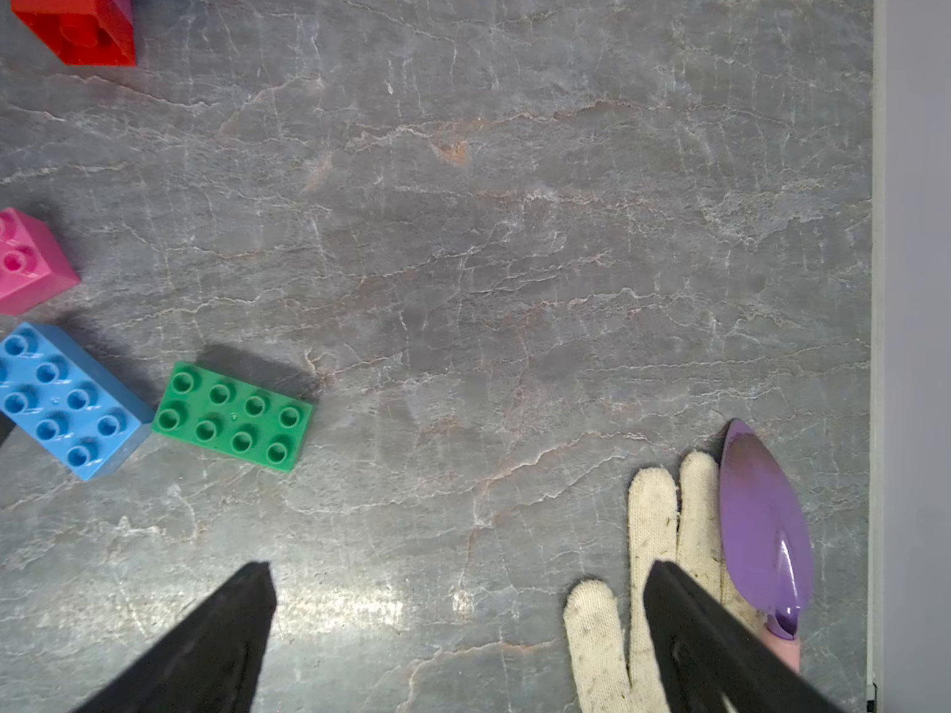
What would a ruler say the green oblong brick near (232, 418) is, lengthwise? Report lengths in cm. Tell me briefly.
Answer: Somewhere around 6.5 cm.
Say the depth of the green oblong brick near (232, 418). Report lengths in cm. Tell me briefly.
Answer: Depth: 19.1 cm.
